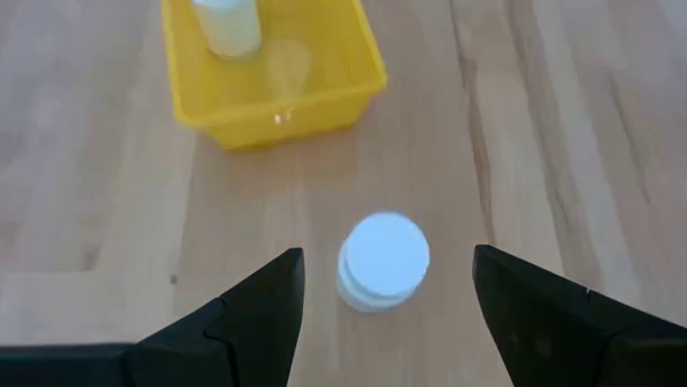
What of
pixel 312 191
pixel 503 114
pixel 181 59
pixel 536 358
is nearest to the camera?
pixel 536 358

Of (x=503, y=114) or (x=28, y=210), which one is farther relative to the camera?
(x=503, y=114)

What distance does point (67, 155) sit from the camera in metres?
0.24

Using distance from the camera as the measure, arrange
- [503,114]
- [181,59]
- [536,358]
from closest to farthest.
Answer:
[536,358], [181,59], [503,114]

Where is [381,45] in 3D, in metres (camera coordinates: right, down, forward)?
(0.030, -0.116, 0.291)

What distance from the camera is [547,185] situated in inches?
10.06

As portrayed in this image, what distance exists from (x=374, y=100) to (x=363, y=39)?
0.188 ft

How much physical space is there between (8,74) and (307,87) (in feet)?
0.68

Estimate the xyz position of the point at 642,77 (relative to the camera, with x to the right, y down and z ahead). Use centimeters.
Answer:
(24.4, -9.5, 29.5)

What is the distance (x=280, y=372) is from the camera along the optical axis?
82 mm

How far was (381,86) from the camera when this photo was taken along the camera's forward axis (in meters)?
0.21

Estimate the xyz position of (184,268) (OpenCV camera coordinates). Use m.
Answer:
(-0.094, 0.044, 0.223)

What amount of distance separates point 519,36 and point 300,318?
305mm

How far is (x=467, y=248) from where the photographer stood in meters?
0.24

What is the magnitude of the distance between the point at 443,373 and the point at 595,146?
0.647 ft

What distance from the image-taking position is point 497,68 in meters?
0.29

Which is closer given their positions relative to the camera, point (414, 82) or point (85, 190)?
point (85, 190)

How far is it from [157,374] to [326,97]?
0.598 ft

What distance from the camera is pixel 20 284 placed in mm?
214

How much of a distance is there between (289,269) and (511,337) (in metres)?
0.05

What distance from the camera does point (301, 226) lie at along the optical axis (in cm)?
23.6

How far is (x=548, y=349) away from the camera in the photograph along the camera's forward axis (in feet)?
0.23

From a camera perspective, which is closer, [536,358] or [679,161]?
[536,358]
